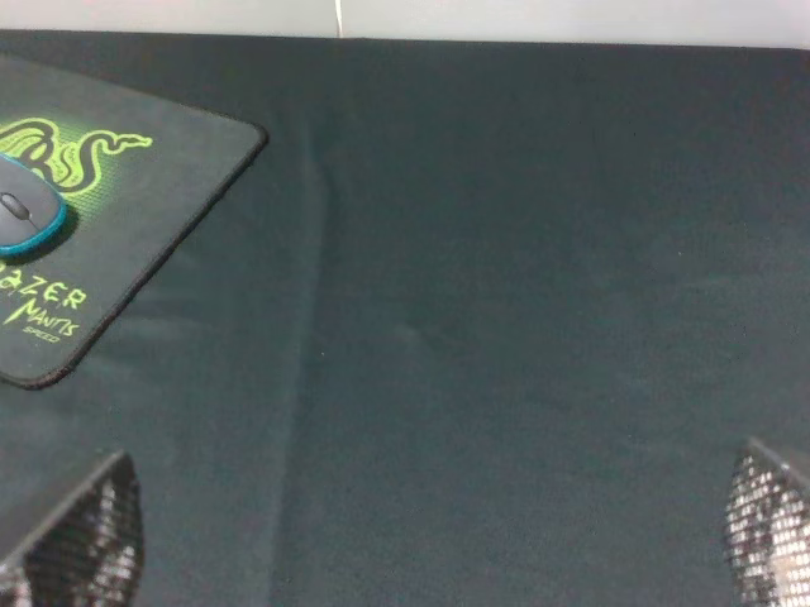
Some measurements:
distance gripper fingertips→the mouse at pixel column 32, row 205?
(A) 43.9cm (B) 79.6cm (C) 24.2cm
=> (A) 43.9cm
